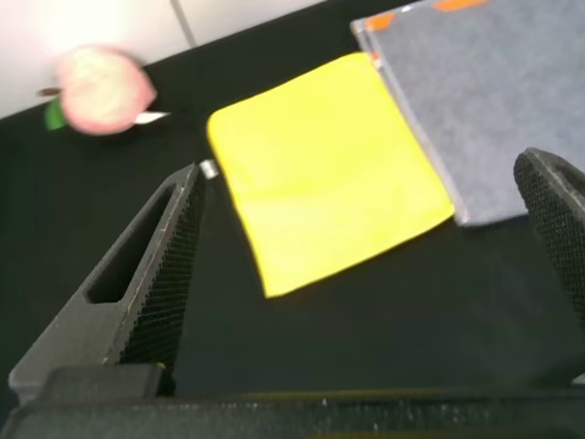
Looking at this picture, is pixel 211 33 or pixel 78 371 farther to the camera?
pixel 211 33

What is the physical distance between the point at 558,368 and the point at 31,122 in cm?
72.0

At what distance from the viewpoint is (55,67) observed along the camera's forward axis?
540mm

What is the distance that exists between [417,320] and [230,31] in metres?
0.48

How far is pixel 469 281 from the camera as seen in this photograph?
0.44 meters

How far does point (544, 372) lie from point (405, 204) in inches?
9.02

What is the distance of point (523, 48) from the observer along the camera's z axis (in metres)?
0.54

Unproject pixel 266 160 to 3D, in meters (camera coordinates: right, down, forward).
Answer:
(-0.033, -0.075, 0.501)

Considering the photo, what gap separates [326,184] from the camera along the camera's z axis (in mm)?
486

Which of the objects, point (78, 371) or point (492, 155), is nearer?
point (78, 371)

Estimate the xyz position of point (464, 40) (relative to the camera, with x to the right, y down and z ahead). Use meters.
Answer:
(0.244, -0.253, 0.545)

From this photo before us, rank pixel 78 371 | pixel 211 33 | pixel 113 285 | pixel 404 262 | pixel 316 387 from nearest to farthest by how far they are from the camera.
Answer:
pixel 78 371, pixel 113 285, pixel 316 387, pixel 404 262, pixel 211 33

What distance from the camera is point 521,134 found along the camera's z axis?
496 mm

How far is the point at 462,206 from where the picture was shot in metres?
0.46

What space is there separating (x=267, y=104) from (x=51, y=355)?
495mm

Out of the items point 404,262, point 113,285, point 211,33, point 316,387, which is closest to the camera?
point 113,285

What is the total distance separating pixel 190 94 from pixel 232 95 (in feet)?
0.19

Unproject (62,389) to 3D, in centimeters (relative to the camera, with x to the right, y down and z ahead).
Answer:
(-3.8, 2.8, 6.6)

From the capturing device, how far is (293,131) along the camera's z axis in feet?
1.70

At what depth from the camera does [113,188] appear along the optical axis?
50.3cm

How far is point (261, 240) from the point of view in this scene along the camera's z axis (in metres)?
0.46

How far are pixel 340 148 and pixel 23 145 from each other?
428 mm

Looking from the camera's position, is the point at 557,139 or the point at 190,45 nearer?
the point at 557,139
